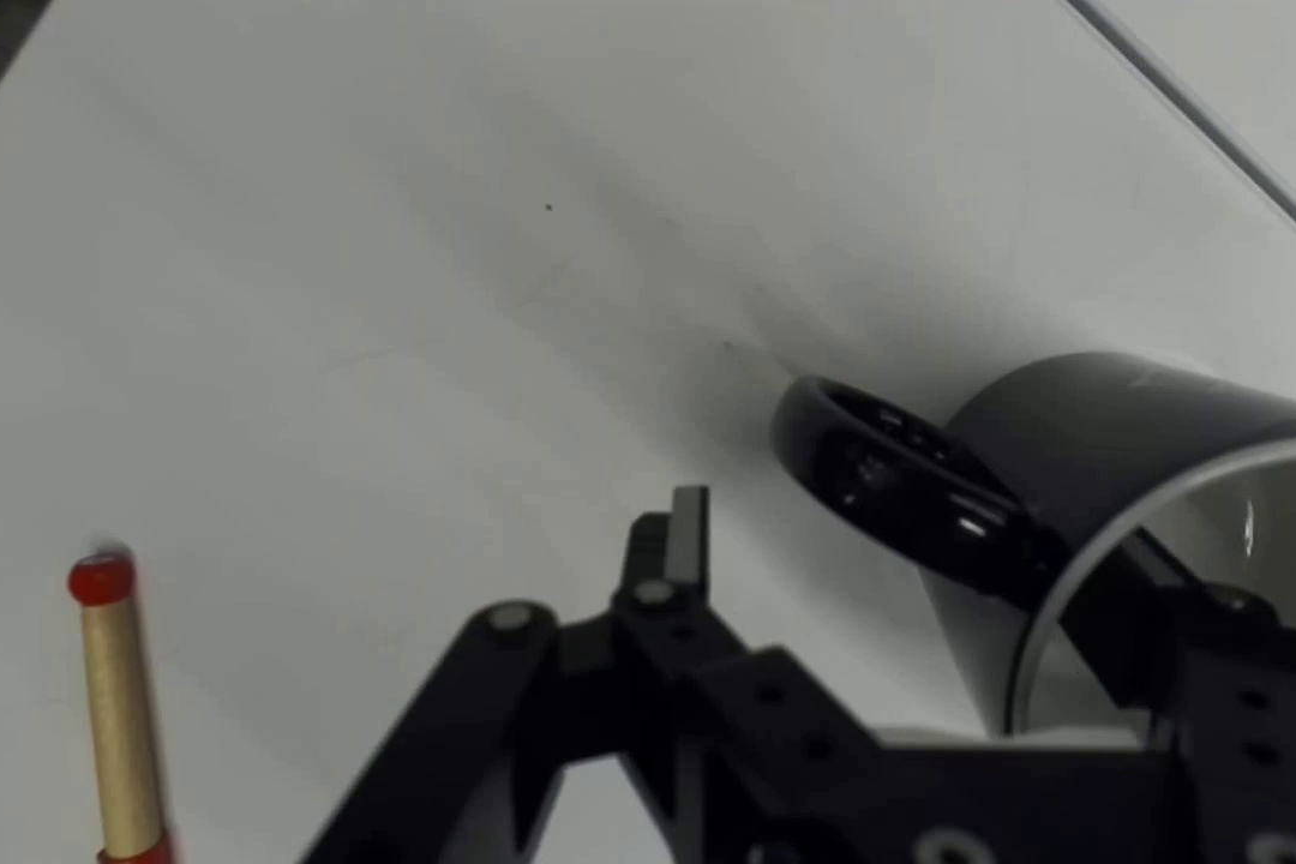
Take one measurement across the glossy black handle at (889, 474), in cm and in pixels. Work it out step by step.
Physical span ≈ 5.0 cm
Edges: (778, 410), (1034, 557)
Span in pixels = √((1034 - 778)² + (557 - 410)²) = 295 px
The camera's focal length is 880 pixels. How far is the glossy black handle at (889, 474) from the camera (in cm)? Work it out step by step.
Distance from the camera = focal length × physical span / span in pixels = 880 × 5.0 / 295 = 14.9 cm
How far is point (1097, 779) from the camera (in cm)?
9.2
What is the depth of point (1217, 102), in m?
0.20
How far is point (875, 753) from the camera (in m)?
0.09
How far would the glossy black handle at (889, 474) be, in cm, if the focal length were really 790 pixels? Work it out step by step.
Distance from the camera = focal length × physical span / span in pixels = 790 × 5.0 / 295 = 13.4 cm
